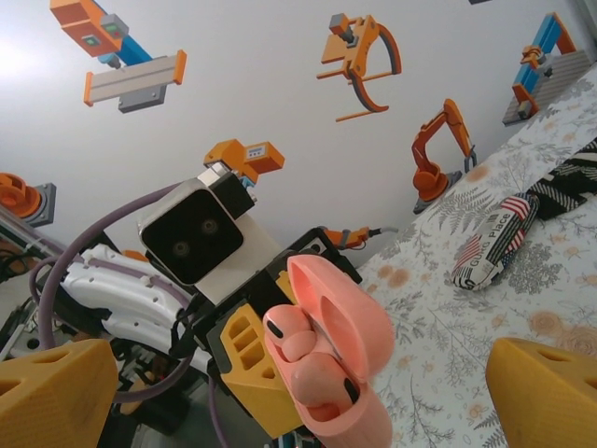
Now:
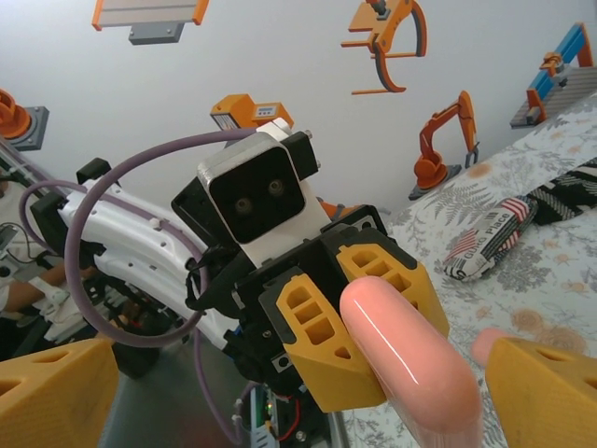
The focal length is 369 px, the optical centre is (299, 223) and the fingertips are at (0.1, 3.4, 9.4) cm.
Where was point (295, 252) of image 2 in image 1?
[244, 284]
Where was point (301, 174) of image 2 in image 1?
[237, 210]
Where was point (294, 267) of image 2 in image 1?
[243, 299]
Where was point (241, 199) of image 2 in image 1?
[178, 243]
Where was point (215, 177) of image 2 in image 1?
[146, 227]
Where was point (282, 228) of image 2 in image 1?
[230, 264]
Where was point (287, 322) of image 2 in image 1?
[227, 352]
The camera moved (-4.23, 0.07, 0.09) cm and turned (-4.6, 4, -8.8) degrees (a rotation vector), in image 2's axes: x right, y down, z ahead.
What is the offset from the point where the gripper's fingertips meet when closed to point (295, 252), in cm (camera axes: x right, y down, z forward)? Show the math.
In image 1: (244, 284)
Lens distortion: small
Without the rotation = (244, 284) rotated by (4.6, -4, 8.8) degrees = (212, 244)
Shift in x = 212 - 295 = -83 px
Pixels from centre = 212 - 299 = -87 px
Depth = (focal length * move right - pixels from centre * move ahead) / shift = (369 * (-4.23) - (-87) * 0.09) / (-83) = (-1560.87 - (-7.83)) / (-83) = -1553.04 / (-83) = 18.7 cm
Right of the camera = (x - centre x) * depth / focal length = (295 - 299) * 18.7 / 369 = -0.2 cm
Down from the camera = (y - centre y) * depth / focal length = (252 - 223) * 18.7 / 369 = 1.5 cm
From the fingertips = (right, down, depth) - fingertips = (-0.2, 1.5, 18.7) - (0.1, 3.4, 9.4) = (-0.3, -1.9, 9.3) cm
Would the fingertips close on that exact spot? no
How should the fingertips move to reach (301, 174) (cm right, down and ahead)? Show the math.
In image 1: (237, 210)
Lens distortion: small
Without the rotation = (237, 210) rotated by (4.6, -4, 8.8) degrees = (215, 168)
Shift in x = 215 - 301 = -86 px
Pixels from centre = 215 - 299 = -84 px
Depth = (focal length * move right - pixels from centre * move ahead) / shift = (369 * (-4.23) - (-84) * 0.09) / (-86) = (-1560.87 - (-7.56)) / (-86) = -1553.31 / (-86) = 18.1 cm
Right of the camera = (x - centre x) * depth / focal length = (301 - 299) * 18.1 / 369 = 0.1 cm
Down from the camera = (y - centre y) * depth / focal length = (174 - 223) * 18.1 / 369 = -2.4 cm
From the fingertips = (right, down, depth) - fingertips = (0.1, -2.4, 18.1) - (0.1, 3.4, 9.4) = (0.0, -5.8, 8.7) cm
Would the fingertips close on that exact spot? no
